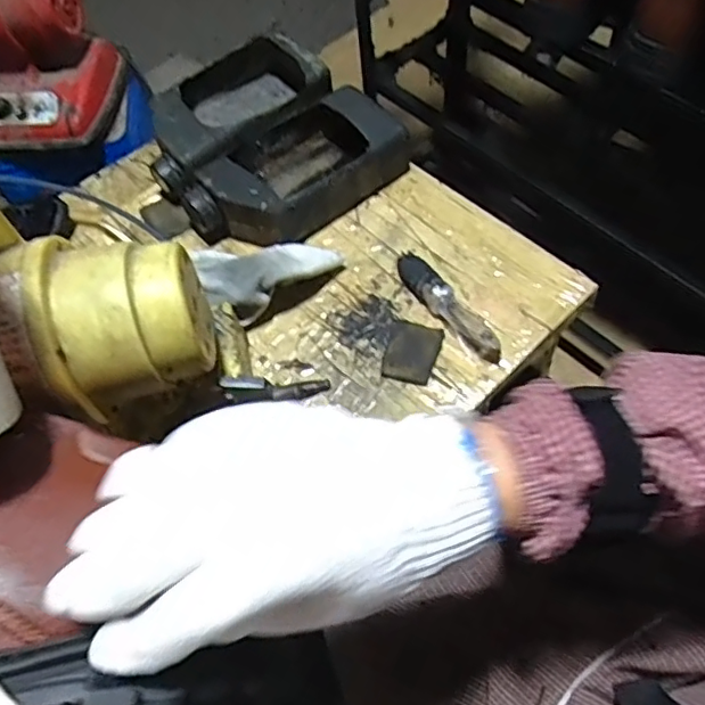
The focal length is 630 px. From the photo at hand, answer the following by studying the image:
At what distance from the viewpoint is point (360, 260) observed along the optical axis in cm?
65.1

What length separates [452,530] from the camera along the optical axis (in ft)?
0.841

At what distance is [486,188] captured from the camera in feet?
4.087

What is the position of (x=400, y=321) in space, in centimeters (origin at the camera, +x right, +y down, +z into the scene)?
(4.7, -3.0, 60.2)

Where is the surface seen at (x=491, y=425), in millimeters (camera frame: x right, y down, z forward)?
(64, 33, 285)

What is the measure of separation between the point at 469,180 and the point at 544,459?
109.4 cm

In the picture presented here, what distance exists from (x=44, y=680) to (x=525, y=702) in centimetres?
31.6

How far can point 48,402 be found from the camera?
387 millimetres

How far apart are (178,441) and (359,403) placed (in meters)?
0.288

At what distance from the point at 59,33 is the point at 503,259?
0.737m

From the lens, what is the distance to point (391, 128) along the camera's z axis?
2.183ft

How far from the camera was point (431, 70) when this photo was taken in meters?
1.097

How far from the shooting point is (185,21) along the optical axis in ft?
6.294

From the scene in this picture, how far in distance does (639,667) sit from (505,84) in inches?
40.70

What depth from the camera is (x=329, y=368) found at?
0.586 m

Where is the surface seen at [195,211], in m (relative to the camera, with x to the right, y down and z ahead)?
(-0.154, -0.141, 0.647)

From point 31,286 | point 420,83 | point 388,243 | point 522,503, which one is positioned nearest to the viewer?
point 522,503

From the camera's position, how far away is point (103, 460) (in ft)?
1.112

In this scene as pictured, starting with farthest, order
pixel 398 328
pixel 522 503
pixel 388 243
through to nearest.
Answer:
pixel 388 243
pixel 398 328
pixel 522 503

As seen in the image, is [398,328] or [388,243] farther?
[388,243]

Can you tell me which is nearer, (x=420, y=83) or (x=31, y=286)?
(x=31, y=286)

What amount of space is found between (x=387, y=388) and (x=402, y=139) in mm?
272
